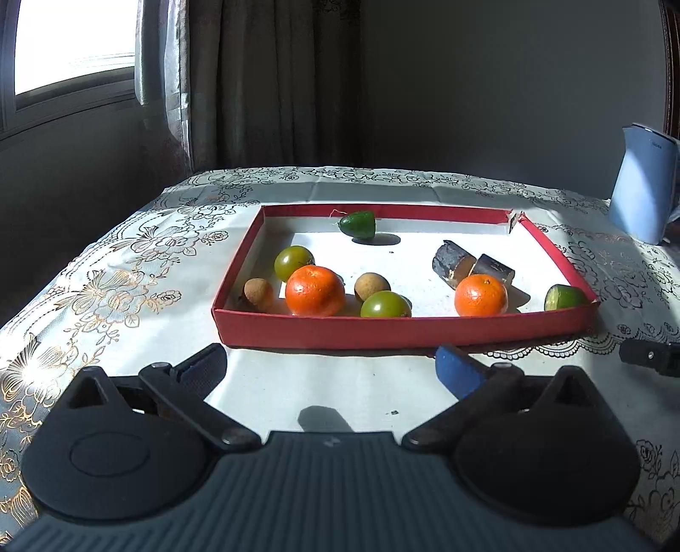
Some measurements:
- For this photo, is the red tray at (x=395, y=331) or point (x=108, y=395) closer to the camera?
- point (x=108, y=395)
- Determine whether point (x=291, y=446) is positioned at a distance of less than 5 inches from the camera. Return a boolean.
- true
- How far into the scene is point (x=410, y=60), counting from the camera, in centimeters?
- about 104.6 centimeters
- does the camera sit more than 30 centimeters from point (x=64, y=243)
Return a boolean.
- true
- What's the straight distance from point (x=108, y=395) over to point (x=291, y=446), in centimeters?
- about 5.4 centimeters
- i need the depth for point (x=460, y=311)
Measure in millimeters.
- about 223 millimeters
